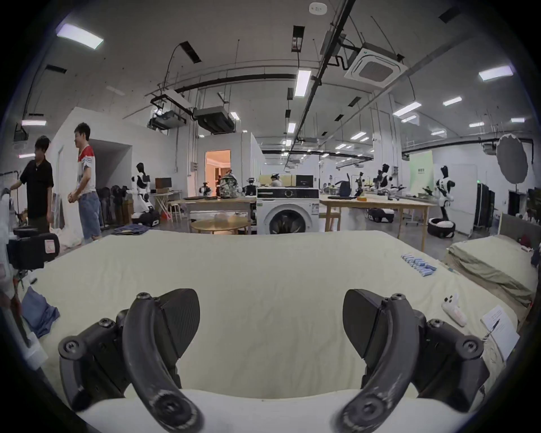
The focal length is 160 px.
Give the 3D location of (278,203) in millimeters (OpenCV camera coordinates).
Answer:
(74, -120, 1461)

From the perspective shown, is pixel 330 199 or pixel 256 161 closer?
pixel 330 199

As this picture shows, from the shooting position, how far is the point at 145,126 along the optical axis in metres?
3.878

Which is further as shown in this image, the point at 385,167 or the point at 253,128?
the point at 253,128

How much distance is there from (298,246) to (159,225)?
3.841 meters

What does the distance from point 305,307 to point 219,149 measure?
684.5cm

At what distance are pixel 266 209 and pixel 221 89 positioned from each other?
6.898 m

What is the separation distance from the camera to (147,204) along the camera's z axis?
311.3cm

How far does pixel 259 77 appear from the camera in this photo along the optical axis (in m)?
3.074

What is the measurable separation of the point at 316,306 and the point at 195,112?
6.245m

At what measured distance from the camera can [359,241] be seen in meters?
0.834

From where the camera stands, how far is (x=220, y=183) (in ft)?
5.771

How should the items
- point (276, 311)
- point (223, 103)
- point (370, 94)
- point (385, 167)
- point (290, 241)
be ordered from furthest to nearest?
point (223, 103) > point (370, 94) > point (385, 167) > point (290, 241) > point (276, 311)

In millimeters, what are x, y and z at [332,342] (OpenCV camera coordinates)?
(131, 266, 255)

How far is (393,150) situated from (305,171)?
14.639 feet

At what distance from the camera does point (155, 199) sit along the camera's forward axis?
421.1cm

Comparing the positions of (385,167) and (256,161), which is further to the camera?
(256,161)

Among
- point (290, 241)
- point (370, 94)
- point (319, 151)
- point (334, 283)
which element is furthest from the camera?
point (319, 151)

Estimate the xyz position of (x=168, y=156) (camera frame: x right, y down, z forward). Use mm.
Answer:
(-4009, -2349, 5217)

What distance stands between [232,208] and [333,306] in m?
1.457

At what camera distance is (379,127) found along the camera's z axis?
4943mm

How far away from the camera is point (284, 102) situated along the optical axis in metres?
6.710

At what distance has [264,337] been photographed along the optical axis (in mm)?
284
